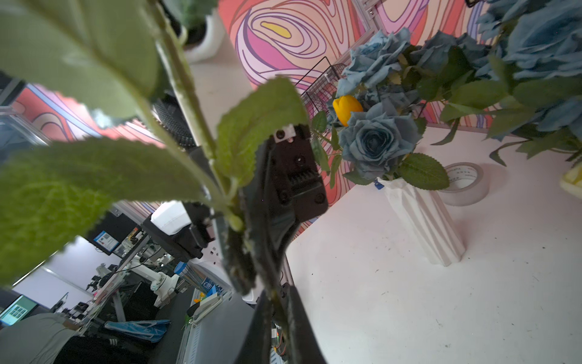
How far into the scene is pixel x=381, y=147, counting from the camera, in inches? 10.0 in
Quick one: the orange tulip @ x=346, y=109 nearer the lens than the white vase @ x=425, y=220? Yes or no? yes
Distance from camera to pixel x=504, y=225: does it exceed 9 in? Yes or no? yes
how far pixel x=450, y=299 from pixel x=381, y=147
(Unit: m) 0.348 m
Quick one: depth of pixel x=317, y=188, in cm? 13.5 cm
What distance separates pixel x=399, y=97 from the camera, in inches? 10.6 in
